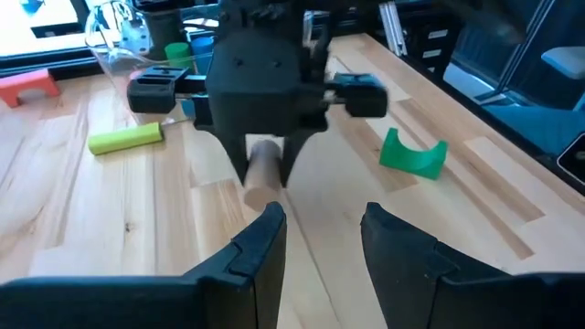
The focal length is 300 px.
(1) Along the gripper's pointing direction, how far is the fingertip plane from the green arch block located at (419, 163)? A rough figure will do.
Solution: 19 cm
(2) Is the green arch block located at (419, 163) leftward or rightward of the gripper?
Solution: right
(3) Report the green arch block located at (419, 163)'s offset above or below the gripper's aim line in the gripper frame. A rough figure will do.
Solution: 5 cm down
